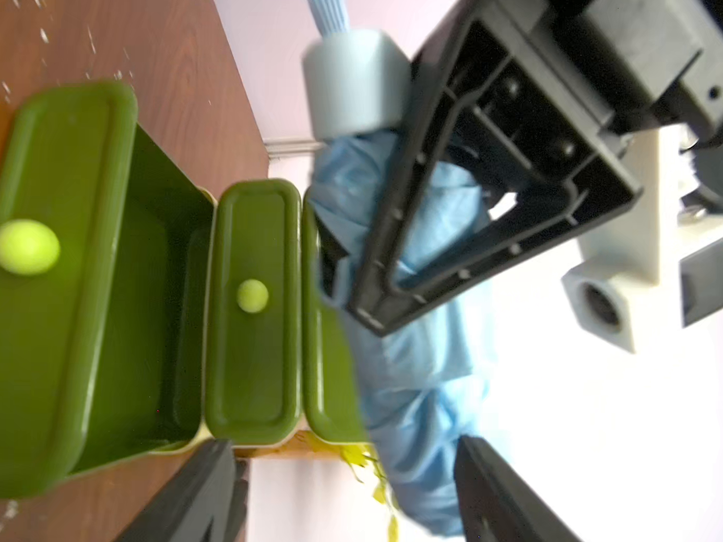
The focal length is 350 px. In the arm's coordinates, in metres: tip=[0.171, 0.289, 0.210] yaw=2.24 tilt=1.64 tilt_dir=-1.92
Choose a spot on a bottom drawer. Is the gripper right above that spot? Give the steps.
Bottom drawer: pixel (42, 292)
Spot straight below the gripper: left of the image
Offset right in the image: about -0.062 m (measured parallel to the ground, though from here the point appears right of the landing spot)
Offset up in the image: about 0.072 m
Image right, in the arm's axes = (cos(yaw), sin(yaw)) = (cos(2.24), sin(2.24)) = (-0.620, 0.784)
Image up, in the arm's axes = (-sin(yaw), cos(yaw)) = (-0.784, -0.620)
Move = offset right * image right + offset up * image up = -0.062 * (-0.620, 0.784) + 0.072 * (-0.784, -0.620) = (-0.018, -0.093) m
Target = tip + move = (0.171, 0.289) + (-0.018, -0.093) = (0.153, 0.196) m
Distance to move = sqrt((-0.018)^2 + (-0.093)^2) = 0.095 m
Lined up (within 0.02 m)? 0.095 >= 0.02, so no
